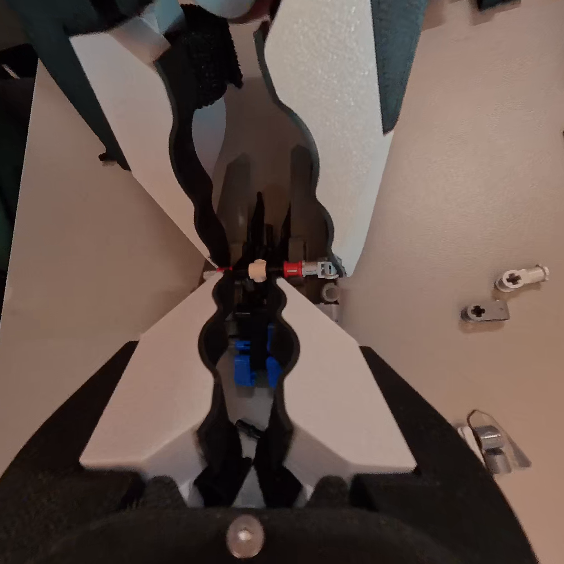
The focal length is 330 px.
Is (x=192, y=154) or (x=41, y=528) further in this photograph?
(x=192, y=154)

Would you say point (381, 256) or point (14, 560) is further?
point (381, 256)

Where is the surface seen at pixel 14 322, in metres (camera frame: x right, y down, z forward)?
(-0.188, 0.029, 0.210)

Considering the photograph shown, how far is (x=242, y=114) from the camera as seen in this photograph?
205 millimetres

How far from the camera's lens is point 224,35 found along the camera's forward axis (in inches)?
4.65

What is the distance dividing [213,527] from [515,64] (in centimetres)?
21.8

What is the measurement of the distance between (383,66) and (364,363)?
7.3 centimetres

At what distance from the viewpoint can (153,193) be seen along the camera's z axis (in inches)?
4.80

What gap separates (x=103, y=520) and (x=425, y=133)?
0.19 meters

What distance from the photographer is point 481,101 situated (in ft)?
0.56

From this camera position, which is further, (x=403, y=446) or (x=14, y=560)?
(x=403, y=446)

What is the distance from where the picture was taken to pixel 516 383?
139 millimetres

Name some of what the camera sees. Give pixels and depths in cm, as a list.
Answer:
- assembly (254,357): 15.6 cm

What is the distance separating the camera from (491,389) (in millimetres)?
140

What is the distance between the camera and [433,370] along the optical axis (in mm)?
146

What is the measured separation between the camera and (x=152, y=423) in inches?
2.58

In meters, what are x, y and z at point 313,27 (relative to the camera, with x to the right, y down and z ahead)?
(0.006, -0.058, 0.082)

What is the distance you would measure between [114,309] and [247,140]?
5.10 inches
